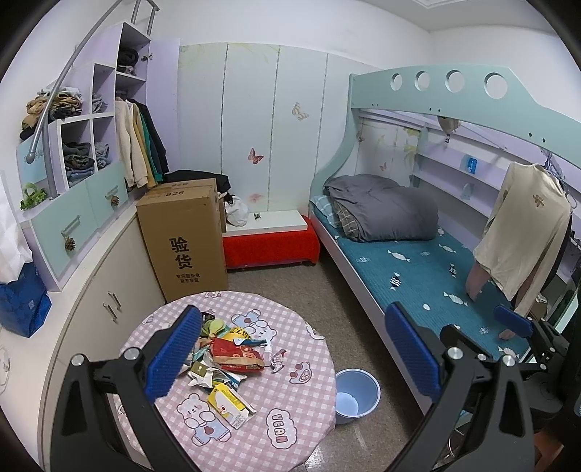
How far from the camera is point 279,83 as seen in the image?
4.586 feet

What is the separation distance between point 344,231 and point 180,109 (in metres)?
1.533

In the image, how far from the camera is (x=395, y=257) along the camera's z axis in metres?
1.379

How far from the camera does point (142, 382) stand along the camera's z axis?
0.056 meters

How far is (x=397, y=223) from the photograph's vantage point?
57.68 inches

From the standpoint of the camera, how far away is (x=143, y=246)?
1.094 m

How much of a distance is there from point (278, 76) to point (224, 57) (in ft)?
1.497

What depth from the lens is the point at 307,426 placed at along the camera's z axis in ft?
1.127

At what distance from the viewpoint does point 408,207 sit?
1.483 metres

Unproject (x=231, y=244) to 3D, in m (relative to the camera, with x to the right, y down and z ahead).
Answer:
(-0.455, 0.011, 1.618)

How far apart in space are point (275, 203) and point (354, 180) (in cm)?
71.2

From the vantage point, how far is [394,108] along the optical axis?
1.084 metres

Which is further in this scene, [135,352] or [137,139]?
[137,139]

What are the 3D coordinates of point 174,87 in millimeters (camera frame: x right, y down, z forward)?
(-860, -1128, 1160)

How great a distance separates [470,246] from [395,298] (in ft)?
3.766

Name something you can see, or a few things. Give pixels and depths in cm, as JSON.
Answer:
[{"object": "round table", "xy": [290, 367], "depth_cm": 47.1}]

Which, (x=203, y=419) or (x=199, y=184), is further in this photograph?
(x=199, y=184)

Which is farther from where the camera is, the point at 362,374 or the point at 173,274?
the point at 173,274
